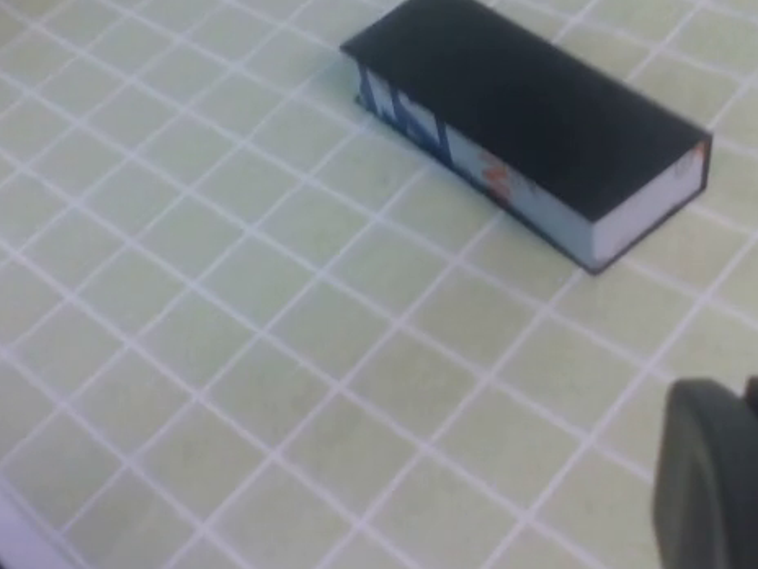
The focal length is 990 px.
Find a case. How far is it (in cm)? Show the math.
Location: (531, 118)
Edge pixels: (473, 185), (568, 54)
Size in pixels = √((568 - 473)² + (185 - 54)²) = 162 px
True size ≈ 7.4 cm
Distance from the camera = focal length × true size / size in pixels = 990 × 7.4 / 162 = 45.2 cm
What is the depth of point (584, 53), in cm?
50.6
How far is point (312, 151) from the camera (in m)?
0.501
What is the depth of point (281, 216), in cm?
47.8
